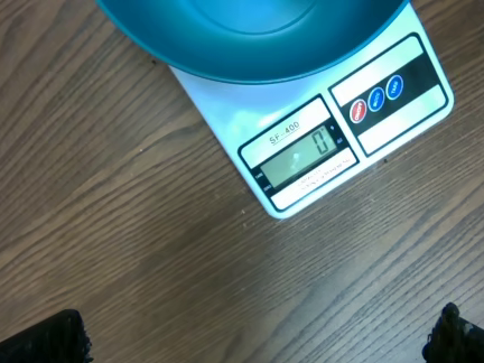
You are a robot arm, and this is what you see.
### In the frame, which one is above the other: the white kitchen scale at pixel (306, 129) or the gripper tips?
the white kitchen scale at pixel (306, 129)

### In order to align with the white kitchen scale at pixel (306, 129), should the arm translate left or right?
right

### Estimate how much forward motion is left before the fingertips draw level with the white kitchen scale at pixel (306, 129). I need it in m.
approximately 0.174 metres

